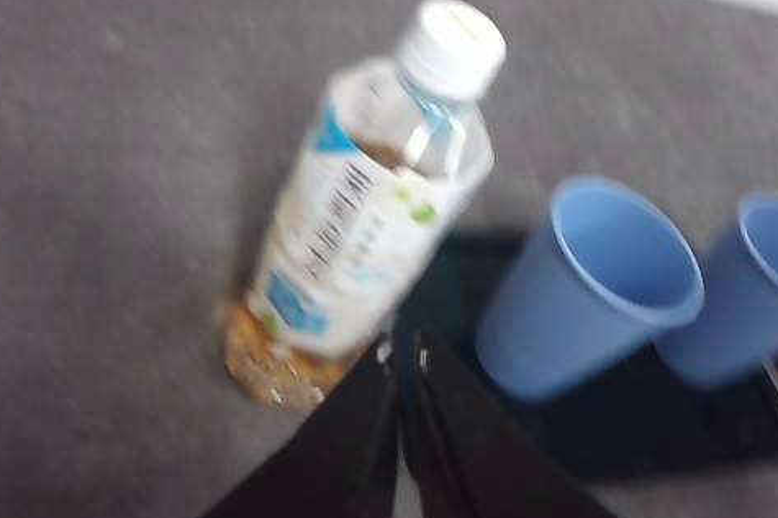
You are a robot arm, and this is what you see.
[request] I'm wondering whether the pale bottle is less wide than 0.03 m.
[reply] No
